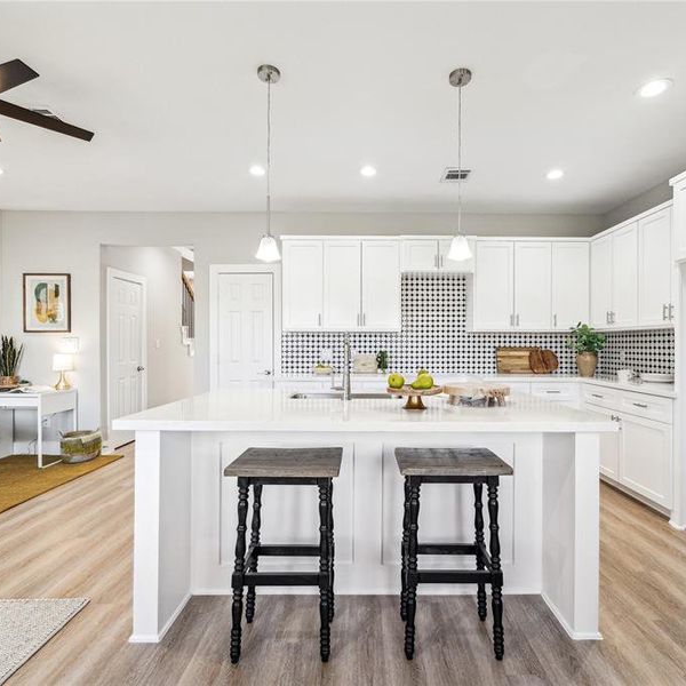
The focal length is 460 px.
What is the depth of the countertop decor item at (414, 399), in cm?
223.4
